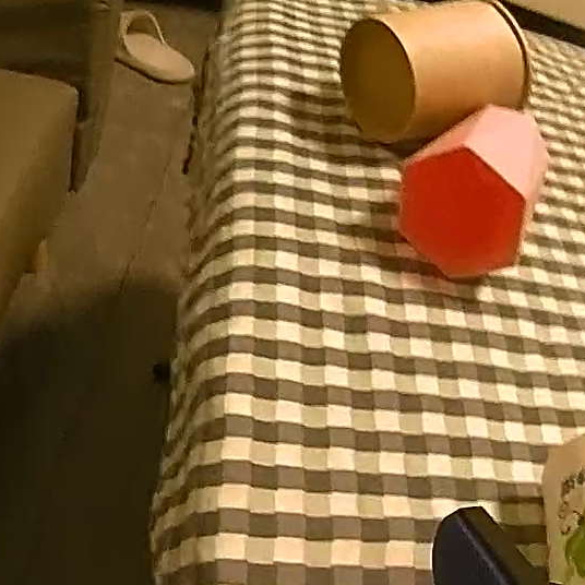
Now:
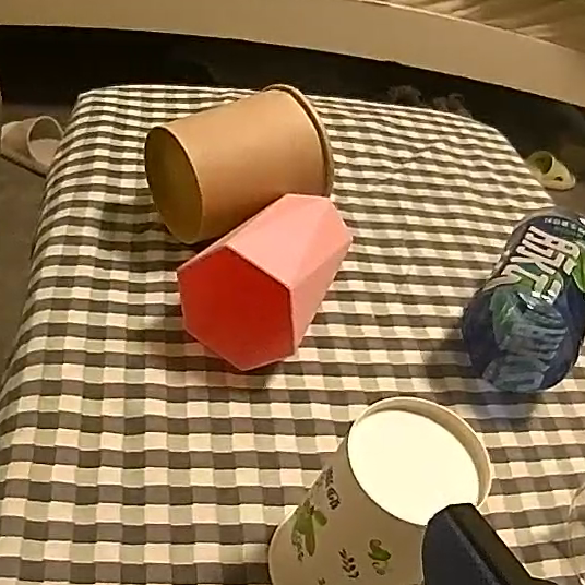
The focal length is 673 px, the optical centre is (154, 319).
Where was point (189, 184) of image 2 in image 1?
[397, 80]
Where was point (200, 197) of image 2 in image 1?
[413, 93]
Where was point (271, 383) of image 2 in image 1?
[480, 295]
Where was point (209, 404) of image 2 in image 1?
[426, 309]
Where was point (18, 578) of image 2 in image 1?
[249, 485]
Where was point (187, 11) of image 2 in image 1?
out of view
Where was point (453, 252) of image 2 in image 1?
out of view
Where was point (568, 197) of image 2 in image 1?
out of view
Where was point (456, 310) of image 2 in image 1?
out of view
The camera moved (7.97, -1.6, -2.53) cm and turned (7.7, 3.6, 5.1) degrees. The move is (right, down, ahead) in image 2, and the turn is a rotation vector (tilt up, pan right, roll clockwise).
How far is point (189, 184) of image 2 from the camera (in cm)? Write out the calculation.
In image 1: (397, 80)
Lens distortion: too large to triangulate
Depth by eye ≈ 37.0 cm
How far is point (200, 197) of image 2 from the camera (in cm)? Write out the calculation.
In image 1: (413, 93)
Lens distortion: too large to triangulate
Depth by eye ≈ 36.0 cm
